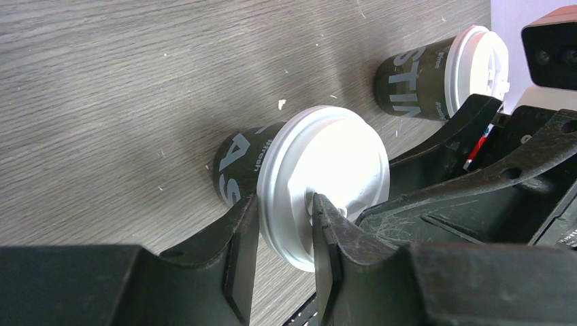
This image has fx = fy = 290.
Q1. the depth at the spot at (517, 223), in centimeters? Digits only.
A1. 15.0

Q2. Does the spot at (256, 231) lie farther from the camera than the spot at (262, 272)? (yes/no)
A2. No

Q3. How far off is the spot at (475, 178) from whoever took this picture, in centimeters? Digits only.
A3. 14.9

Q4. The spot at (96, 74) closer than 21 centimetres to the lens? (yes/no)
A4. Yes

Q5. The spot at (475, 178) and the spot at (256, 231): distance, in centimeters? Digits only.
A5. 11.4

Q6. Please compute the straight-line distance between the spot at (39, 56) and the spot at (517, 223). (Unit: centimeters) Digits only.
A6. 25.8

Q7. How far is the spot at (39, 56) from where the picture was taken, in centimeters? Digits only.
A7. 14.7

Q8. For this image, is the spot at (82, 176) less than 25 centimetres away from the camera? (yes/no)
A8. Yes

